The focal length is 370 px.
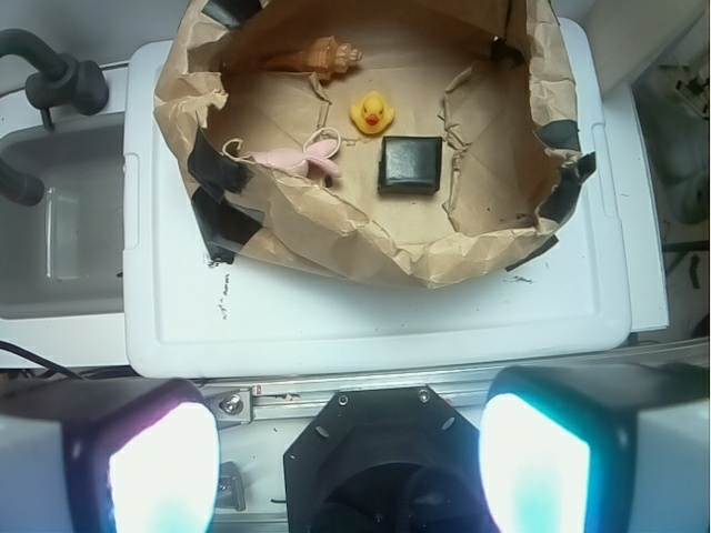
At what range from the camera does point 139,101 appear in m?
0.308

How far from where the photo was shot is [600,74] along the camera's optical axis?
0.941 ft

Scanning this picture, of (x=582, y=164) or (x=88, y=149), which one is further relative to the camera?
(x=88, y=149)

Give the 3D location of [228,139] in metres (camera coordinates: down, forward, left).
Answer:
(-0.110, 0.300, 0.091)

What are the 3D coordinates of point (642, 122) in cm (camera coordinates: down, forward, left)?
(-12.8, 28.8, -26.1)

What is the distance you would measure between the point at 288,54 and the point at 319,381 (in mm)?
264

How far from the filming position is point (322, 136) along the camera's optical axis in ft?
0.980

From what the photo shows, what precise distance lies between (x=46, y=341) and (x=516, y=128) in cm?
43.3

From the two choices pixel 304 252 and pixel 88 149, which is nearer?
pixel 304 252

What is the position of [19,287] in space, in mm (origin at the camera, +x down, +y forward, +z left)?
(14, 320, 299)

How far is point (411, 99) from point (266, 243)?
178 mm

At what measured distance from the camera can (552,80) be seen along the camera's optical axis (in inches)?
7.66

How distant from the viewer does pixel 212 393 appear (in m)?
0.284

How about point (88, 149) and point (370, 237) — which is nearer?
point (370, 237)

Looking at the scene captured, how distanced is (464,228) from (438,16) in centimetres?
17.4

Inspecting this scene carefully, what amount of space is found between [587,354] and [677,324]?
8.7 cm

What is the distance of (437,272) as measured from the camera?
0.179 meters

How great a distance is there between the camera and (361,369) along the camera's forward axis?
0.281 m

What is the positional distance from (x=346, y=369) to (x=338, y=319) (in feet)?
0.127

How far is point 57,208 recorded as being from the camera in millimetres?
332

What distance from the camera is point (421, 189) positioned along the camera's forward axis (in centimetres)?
27.9
